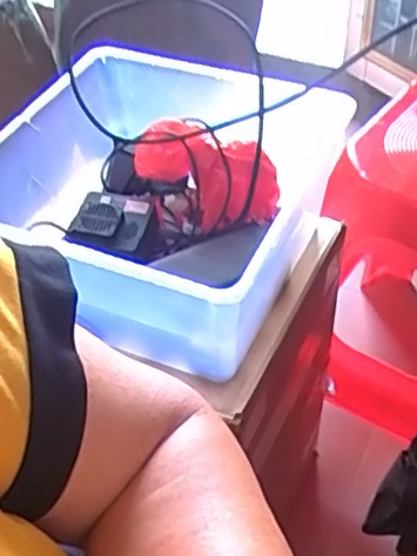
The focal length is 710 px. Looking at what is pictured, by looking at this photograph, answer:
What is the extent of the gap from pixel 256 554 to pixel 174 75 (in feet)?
1.972

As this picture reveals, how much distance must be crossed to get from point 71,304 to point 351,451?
0.933 m

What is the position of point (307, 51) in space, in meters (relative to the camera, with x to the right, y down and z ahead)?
(0.290, -0.663, 2.145)

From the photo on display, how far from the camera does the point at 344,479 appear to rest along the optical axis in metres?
1.154

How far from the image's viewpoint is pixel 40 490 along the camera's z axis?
0.907ft

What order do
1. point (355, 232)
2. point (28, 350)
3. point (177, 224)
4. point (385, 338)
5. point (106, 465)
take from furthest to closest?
point (385, 338) > point (355, 232) > point (177, 224) > point (106, 465) > point (28, 350)

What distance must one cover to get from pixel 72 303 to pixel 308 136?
492mm

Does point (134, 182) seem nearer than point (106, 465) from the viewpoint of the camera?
No

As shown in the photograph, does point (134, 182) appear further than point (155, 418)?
Yes

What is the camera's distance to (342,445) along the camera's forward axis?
114.7cm

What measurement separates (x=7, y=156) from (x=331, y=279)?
15.01 inches

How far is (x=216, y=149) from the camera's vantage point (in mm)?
758

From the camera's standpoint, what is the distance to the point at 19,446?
0.261 meters

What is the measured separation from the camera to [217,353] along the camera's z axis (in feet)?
2.020

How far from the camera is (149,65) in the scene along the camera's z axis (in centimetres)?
78.6

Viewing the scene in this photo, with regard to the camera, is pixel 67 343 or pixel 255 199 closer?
pixel 67 343

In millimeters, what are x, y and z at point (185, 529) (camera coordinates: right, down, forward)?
(-10, 101, 279)

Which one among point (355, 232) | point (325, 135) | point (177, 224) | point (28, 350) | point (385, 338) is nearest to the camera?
point (28, 350)

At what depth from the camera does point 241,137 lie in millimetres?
760

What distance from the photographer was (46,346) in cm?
27.5

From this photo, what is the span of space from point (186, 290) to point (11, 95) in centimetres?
88.3

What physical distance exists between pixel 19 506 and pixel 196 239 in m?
0.518

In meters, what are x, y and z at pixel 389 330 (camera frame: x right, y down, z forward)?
(0.365, 0.105, 1.423)
